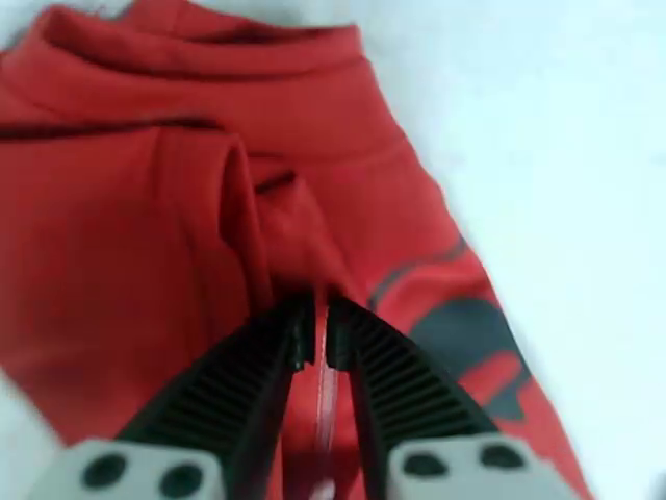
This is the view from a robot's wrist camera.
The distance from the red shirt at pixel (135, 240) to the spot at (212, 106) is 41 millimetres.
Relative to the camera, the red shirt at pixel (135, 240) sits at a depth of 127 millimetres.
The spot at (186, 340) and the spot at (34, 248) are 46 millimetres apart.
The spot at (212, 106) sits 122 millimetres from the camera.
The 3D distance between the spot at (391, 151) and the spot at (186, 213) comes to 59 millimetres.
